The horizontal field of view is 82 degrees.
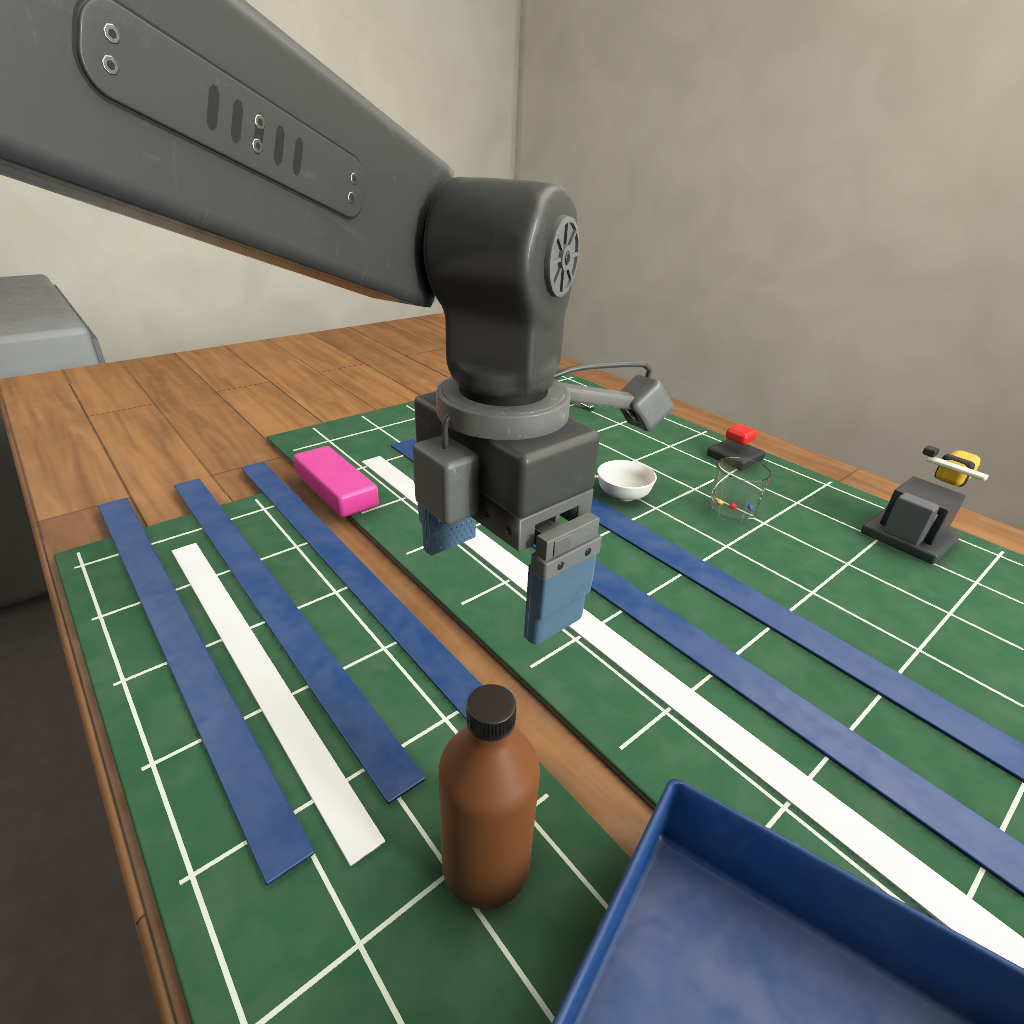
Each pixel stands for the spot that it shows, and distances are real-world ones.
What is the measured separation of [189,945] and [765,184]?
3282 millimetres

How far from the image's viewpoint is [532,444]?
0.916ft

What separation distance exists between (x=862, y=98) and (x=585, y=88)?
61.47 inches

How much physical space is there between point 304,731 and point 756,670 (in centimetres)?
55.0

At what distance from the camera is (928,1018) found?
1.475 ft

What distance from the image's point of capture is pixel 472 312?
26.9 centimetres

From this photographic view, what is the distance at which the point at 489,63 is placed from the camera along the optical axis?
3502 mm

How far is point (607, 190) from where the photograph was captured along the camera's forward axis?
11.199 ft

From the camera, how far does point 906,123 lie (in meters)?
2.276

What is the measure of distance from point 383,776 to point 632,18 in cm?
373.2

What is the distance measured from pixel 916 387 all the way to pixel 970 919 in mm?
2584

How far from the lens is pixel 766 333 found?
9.705 ft

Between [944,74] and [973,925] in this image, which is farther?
[944,74]

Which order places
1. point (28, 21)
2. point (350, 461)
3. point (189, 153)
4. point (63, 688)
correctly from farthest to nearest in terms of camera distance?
point (63, 688), point (350, 461), point (189, 153), point (28, 21)

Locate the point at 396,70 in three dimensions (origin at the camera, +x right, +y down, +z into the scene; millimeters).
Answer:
(-629, -2405, 3192)

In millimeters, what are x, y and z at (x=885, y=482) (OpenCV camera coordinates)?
(786, -62, 1232)

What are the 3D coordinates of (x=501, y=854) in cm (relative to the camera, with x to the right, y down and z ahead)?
(-0.8, 26.8, 45.8)

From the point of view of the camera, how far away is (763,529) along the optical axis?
3.405 ft

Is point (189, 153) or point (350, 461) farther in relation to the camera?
point (350, 461)

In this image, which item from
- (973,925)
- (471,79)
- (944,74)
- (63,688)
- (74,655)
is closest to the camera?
(973,925)

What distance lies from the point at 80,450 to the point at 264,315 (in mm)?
2372

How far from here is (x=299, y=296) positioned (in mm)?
3381

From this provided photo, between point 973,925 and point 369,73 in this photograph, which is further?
point 369,73
